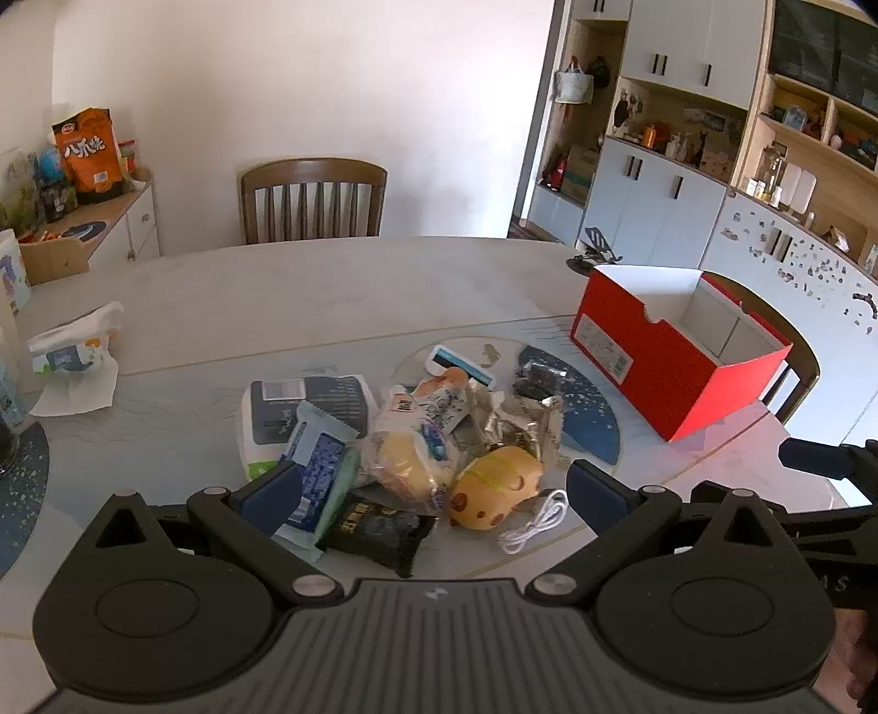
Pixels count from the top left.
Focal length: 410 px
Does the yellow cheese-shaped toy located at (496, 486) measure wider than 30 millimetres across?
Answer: yes
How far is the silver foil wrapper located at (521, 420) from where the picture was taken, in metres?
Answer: about 0.341 metres
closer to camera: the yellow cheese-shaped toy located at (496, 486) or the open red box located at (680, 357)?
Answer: the yellow cheese-shaped toy
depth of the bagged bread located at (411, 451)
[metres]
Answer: about 0.283 metres
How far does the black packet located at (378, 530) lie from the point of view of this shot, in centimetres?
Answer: about 25.4 centimetres
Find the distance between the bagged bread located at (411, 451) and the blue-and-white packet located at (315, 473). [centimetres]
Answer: about 7.4 centimetres
